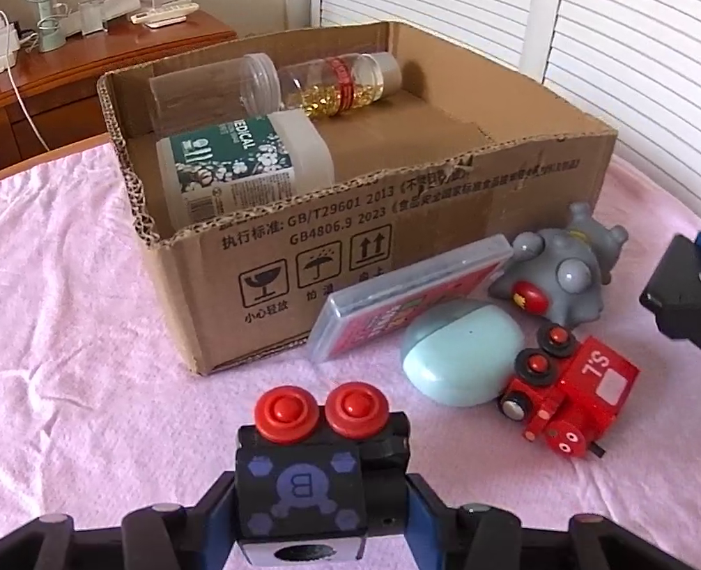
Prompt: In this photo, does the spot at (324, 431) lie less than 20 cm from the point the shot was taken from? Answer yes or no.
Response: Yes.

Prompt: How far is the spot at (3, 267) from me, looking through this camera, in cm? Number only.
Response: 27.5

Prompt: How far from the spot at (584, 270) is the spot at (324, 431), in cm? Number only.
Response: 16.1

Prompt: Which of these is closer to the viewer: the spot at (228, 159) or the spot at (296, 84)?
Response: spot at (228, 159)

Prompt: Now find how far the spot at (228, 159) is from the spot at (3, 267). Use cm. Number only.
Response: 16.7

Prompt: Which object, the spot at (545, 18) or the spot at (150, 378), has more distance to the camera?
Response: spot at (545, 18)

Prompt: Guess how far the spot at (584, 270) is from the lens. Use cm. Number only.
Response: 23.4

